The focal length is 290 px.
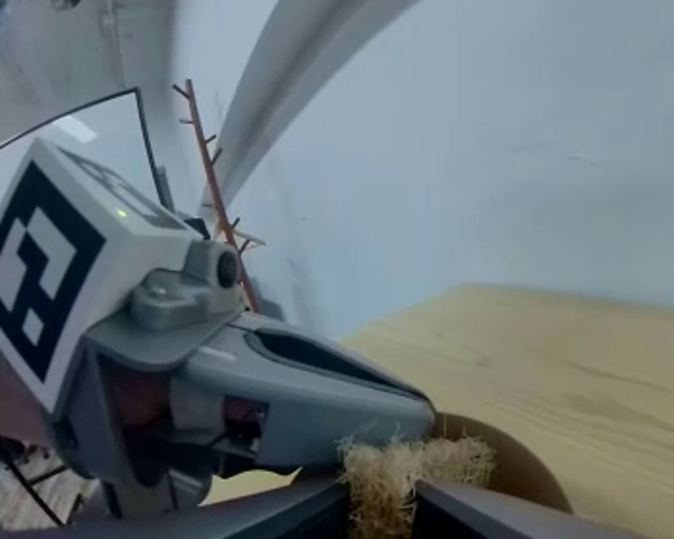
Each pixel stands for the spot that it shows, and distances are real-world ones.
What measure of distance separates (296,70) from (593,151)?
0.851m

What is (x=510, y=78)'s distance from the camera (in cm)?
37.3

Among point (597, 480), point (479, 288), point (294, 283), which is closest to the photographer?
point (597, 480)

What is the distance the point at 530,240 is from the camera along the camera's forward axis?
0.420m

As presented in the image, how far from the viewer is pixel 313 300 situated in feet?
4.310

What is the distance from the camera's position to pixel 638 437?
0.362ft

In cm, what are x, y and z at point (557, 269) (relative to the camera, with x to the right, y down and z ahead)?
(34.5, -1.4, 38.8)

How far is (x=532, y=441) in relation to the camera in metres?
0.151

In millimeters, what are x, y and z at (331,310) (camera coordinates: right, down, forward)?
(-26, 164, 1187)

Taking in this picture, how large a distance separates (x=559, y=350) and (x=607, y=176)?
25.7 centimetres

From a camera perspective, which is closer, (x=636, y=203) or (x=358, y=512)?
(x=358, y=512)

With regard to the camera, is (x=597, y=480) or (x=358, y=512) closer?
(x=358, y=512)

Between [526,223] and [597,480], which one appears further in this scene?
[526,223]

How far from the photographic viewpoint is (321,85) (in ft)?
2.568

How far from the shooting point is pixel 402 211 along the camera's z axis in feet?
2.186

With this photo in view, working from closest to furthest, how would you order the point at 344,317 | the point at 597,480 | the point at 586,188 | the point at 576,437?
1. the point at 597,480
2. the point at 576,437
3. the point at 586,188
4. the point at 344,317

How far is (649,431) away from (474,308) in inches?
12.23

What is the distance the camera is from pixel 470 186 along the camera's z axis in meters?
0.496

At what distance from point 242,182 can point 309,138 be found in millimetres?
881

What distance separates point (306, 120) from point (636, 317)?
0.956 m

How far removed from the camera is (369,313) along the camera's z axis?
36.67 inches

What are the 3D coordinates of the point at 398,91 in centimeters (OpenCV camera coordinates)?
(11.5, -37.0, 56.9)

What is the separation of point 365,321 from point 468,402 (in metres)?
0.761
